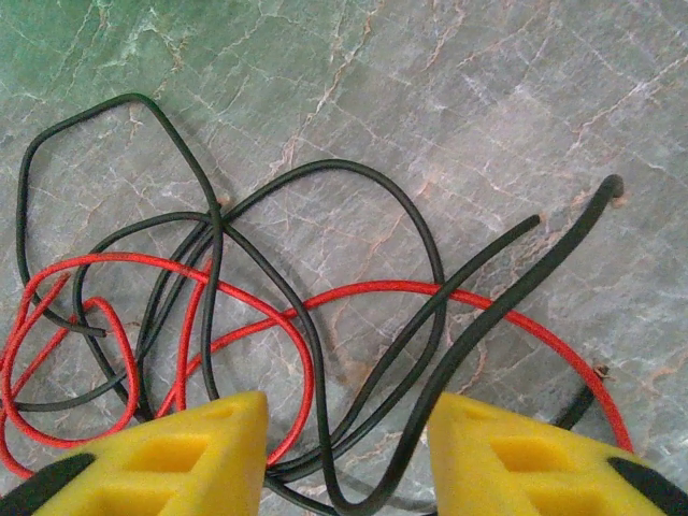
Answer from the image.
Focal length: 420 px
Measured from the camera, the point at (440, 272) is 0.130m away.
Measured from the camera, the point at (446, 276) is 0.132m away.
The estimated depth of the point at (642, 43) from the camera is 0.118m.
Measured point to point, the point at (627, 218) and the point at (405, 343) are 0.072m apart.
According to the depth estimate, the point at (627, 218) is 0.117m from the camera.
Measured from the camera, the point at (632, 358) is 0.115m away.
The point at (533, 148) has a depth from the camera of 0.126m.
